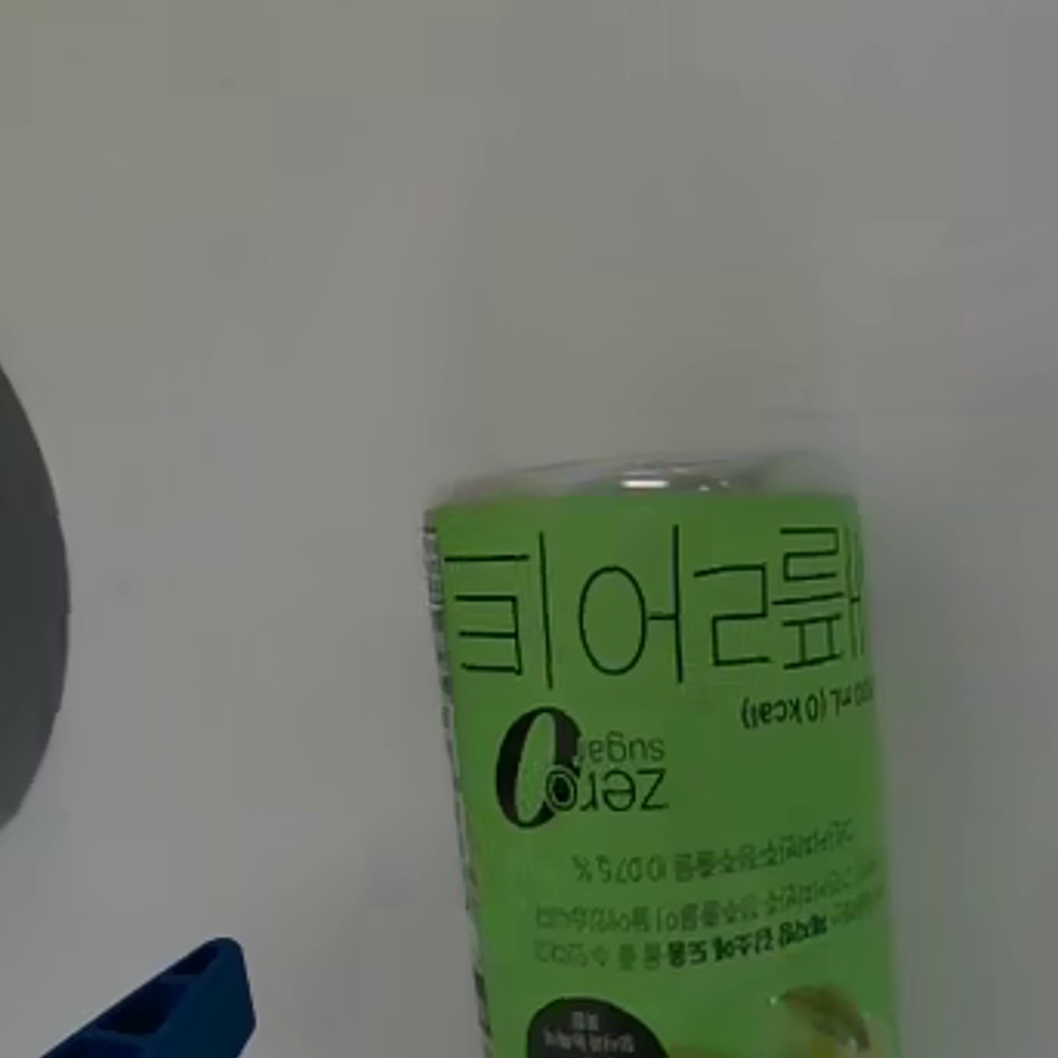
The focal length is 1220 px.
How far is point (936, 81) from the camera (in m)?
0.18
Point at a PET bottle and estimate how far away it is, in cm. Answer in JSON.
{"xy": [686, 1016], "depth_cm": 15.7}
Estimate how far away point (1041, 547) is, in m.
0.19
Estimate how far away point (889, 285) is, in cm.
19.1
